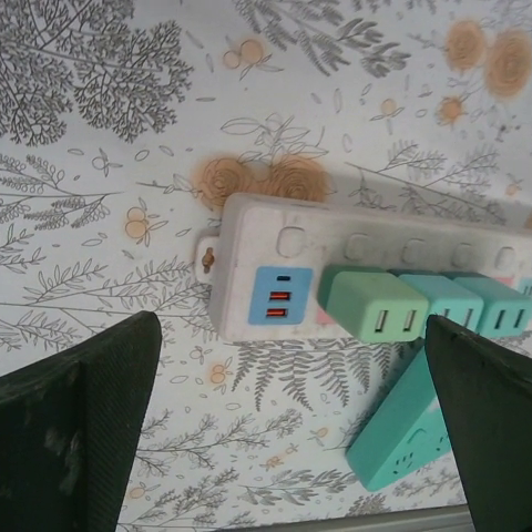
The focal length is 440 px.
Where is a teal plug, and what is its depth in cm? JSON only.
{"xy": [369, 302], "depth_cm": 20.7}
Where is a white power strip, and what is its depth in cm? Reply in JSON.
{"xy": [265, 232], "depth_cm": 22.1}
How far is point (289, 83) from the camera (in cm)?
23.1
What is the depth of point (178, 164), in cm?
22.2
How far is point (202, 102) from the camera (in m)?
0.217
